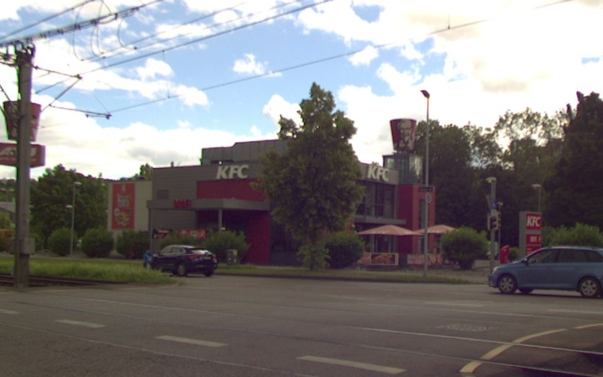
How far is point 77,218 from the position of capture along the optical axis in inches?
2749

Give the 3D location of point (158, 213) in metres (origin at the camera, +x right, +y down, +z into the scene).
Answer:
(-12.32, 2.18, 59.76)

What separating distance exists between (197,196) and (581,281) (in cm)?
4250

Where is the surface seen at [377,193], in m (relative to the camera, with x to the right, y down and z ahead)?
(6.17, 0.43, 54.08)

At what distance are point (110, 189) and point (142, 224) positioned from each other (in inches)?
211

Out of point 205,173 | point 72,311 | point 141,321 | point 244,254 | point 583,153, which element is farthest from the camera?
point 205,173

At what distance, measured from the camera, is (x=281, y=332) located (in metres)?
10.3

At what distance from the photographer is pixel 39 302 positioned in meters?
17.1

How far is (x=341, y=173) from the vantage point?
108 feet

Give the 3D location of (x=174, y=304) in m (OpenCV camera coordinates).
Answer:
(-2.88, 2.60, 15.54)

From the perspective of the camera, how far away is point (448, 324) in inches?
436

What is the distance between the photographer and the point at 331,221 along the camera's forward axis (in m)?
33.6

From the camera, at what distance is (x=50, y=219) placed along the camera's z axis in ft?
230

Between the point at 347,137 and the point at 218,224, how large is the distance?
76.1ft

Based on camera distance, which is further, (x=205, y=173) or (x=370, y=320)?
(x=205, y=173)

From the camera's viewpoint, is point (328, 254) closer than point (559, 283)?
No

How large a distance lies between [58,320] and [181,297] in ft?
18.5

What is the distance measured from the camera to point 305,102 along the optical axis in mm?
34317

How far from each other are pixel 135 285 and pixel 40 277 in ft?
24.2

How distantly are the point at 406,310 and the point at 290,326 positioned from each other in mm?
3767

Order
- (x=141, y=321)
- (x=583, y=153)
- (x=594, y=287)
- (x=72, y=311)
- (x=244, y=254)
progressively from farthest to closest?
(x=583, y=153)
(x=244, y=254)
(x=594, y=287)
(x=72, y=311)
(x=141, y=321)

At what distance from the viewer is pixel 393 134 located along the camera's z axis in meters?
58.6
